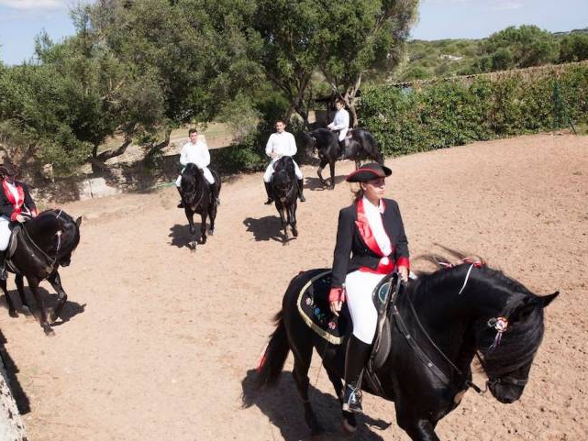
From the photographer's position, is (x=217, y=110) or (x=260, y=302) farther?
(x=217, y=110)

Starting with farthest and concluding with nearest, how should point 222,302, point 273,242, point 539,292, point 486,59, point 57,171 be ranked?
point 486,59
point 57,171
point 273,242
point 222,302
point 539,292

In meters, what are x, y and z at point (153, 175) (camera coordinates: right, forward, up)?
(-5.45, 20.36, 1.74)

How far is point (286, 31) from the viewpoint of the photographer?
63.8ft

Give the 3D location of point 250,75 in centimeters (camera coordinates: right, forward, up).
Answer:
(-157, 1907, 528)

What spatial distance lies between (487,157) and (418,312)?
1349 centimetres

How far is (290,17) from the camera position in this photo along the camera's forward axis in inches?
740

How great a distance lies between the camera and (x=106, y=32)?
20.7 metres

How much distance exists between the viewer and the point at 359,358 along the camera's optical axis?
4.34 meters

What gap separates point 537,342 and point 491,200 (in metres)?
9.41

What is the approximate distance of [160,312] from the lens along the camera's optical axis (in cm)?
912

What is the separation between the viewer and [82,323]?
9.06 meters

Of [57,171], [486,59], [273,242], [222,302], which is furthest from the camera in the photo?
[486,59]

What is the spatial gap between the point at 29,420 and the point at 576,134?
18202mm

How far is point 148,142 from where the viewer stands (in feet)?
66.2

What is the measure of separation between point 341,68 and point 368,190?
52.8 ft

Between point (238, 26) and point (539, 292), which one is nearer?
point (539, 292)

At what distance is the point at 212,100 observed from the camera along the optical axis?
1971cm

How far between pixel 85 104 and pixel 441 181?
12015mm

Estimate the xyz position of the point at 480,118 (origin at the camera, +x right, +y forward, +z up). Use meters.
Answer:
(6.83, 19.16, 3.73)

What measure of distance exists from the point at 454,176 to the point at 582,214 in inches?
178

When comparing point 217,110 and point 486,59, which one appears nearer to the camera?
point 217,110

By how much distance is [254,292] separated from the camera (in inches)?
373
